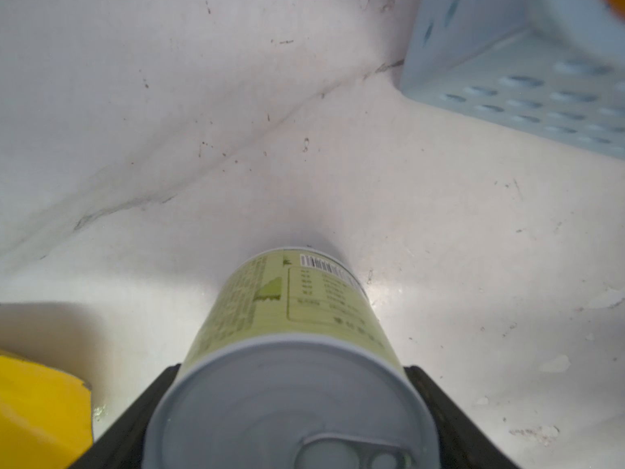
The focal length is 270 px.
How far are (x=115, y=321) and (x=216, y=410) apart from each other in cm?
11.0

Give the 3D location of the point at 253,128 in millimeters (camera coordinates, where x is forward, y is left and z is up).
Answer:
(119, 27, 44)

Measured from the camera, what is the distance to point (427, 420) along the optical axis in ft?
0.215

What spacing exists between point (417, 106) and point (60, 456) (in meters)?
0.237

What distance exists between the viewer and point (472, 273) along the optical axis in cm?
14.7

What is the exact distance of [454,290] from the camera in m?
0.149

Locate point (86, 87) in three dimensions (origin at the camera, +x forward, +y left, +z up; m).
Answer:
(0.109, 0.096, 0.058)

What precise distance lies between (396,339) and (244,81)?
142 millimetres

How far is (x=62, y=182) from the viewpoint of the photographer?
117 millimetres

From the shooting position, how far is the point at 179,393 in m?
0.060

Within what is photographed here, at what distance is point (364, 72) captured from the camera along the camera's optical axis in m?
0.118

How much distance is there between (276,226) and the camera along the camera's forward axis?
13.1cm

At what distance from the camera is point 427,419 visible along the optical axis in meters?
0.066

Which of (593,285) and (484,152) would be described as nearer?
(484,152)

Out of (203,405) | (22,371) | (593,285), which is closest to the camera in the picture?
(203,405)

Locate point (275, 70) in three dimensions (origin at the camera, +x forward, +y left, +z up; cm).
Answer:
(11.4, 1.6, 6.6)

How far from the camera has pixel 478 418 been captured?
172 millimetres

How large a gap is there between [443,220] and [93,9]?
0.175m

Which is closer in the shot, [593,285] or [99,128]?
[99,128]

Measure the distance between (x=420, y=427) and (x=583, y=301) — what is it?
0.500ft

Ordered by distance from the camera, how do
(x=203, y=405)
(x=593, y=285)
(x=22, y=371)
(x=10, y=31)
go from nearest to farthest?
1. (x=203, y=405)
2. (x=10, y=31)
3. (x=22, y=371)
4. (x=593, y=285)

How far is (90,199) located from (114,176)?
1.6cm

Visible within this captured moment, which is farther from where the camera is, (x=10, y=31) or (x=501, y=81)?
(x=10, y=31)
